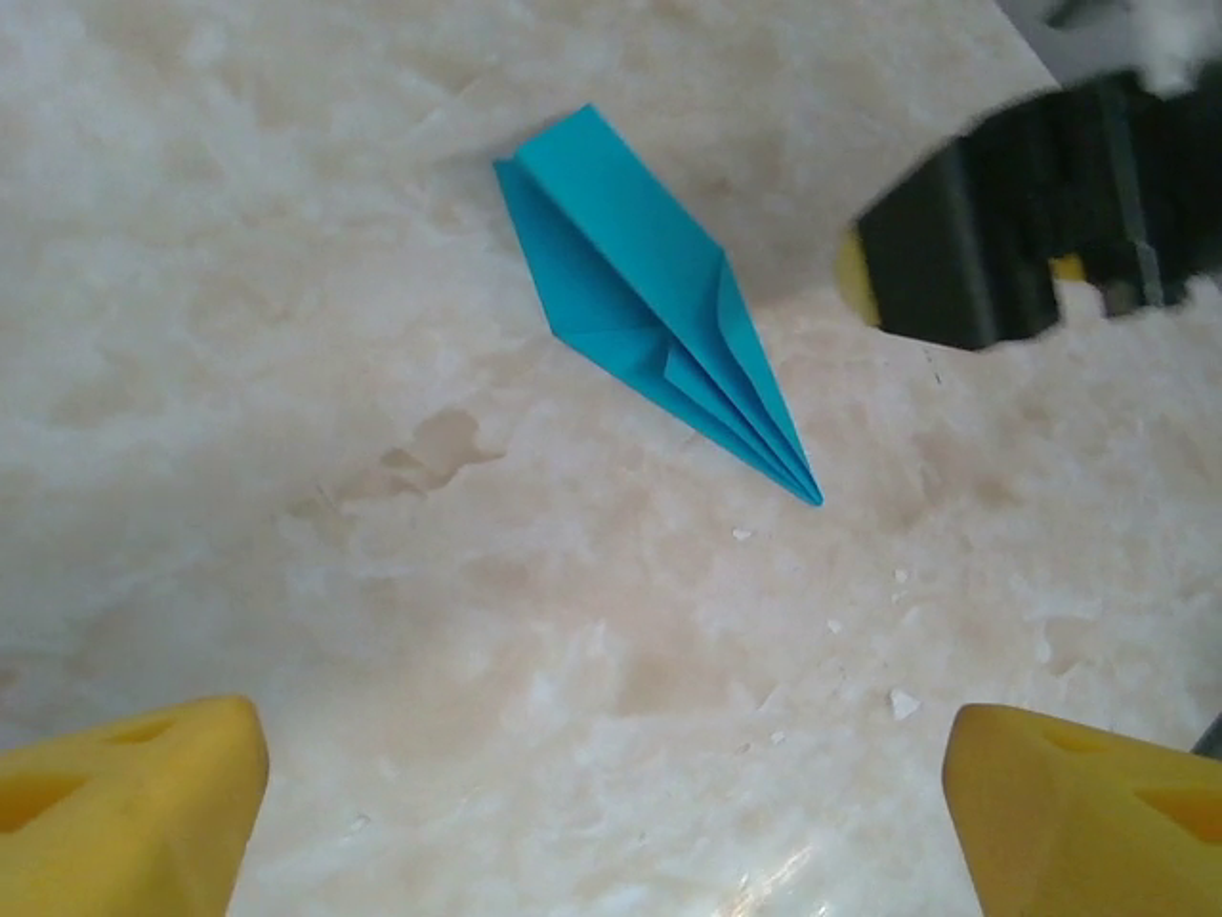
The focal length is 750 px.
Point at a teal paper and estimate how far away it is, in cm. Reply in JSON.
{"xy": [638, 291], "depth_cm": 30.4}
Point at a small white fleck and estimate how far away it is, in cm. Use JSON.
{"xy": [905, 705], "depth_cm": 31.2}
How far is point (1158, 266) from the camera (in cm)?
19.9
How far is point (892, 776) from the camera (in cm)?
29.7
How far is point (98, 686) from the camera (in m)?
0.216
